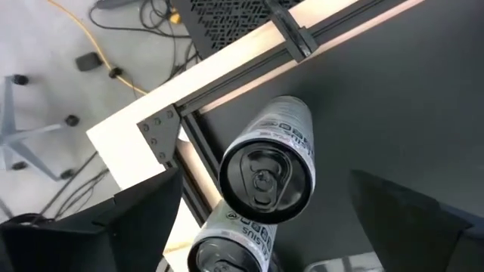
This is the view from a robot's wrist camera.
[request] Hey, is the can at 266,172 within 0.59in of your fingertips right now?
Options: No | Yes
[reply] No
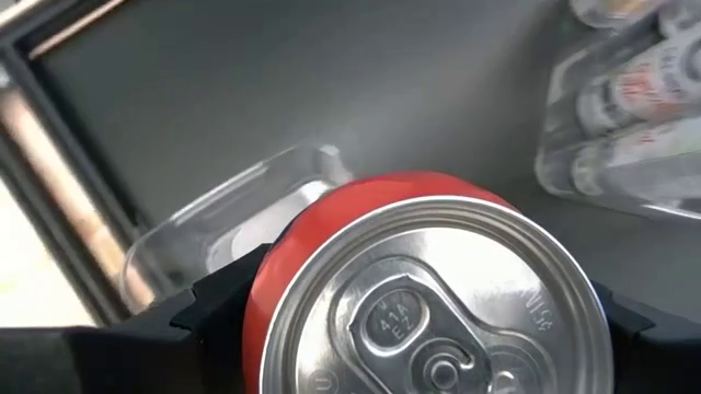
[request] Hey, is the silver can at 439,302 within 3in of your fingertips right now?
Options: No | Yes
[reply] Yes
